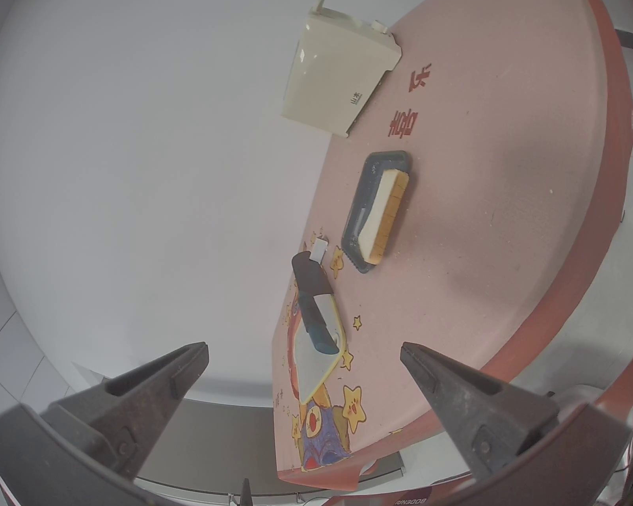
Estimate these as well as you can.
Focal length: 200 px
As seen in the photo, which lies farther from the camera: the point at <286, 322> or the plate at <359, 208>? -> point at <286, 322>
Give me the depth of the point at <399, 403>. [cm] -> 16.6
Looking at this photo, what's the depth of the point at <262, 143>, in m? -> 0.532
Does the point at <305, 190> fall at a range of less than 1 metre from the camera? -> Yes
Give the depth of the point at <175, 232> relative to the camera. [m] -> 0.608
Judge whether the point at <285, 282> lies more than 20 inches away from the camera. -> Yes
